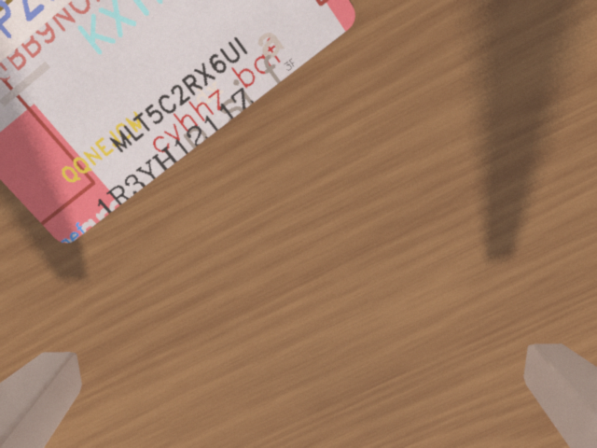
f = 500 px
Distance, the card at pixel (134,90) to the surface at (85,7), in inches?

0.7 inches

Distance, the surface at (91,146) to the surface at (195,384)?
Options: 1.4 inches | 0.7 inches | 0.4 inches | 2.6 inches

2.6 inches

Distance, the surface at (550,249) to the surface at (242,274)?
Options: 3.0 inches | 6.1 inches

3.0 inches

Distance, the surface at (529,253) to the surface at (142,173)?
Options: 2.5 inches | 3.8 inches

3.8 inches

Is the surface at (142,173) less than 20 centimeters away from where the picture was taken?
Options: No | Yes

Yes

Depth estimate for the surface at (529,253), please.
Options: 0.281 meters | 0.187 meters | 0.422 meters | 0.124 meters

0.124 meters

